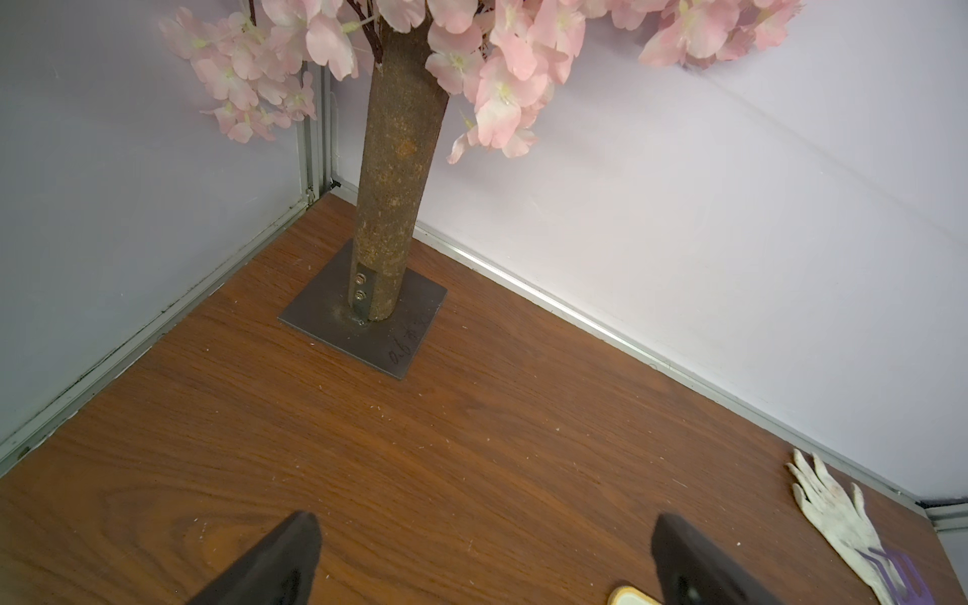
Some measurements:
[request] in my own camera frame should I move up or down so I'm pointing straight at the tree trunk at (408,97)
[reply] Up
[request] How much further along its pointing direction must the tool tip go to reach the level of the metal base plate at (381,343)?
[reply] 269 millimeters
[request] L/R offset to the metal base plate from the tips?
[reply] 116 millimeters left
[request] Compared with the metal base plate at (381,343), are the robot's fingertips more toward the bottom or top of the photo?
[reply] Bottom
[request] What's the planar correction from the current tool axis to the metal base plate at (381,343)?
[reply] 116 millimeters left and 102 millimeters down
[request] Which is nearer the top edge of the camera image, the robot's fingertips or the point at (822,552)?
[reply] The robot's fingertips
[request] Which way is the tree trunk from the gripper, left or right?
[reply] Left
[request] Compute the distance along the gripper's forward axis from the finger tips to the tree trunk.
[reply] 188 millimeters
